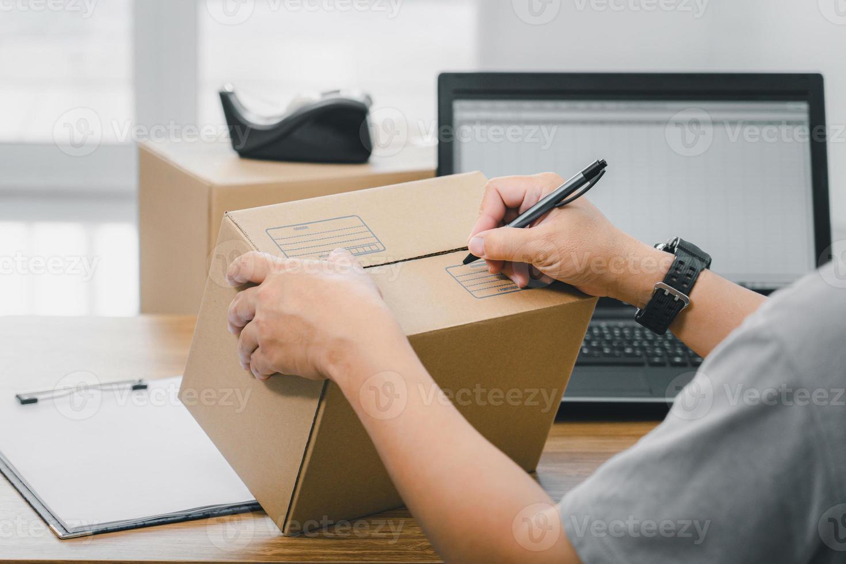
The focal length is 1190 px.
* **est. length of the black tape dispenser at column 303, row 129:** 13.9 cm.
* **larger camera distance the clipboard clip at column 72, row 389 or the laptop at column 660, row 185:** The laptop.
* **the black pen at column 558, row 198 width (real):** 1.2 cm.
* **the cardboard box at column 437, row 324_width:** 21.8 cm.
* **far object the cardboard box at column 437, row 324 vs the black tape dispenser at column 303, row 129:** The black tape dispenser.
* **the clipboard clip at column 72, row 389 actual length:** 10.5 cm.
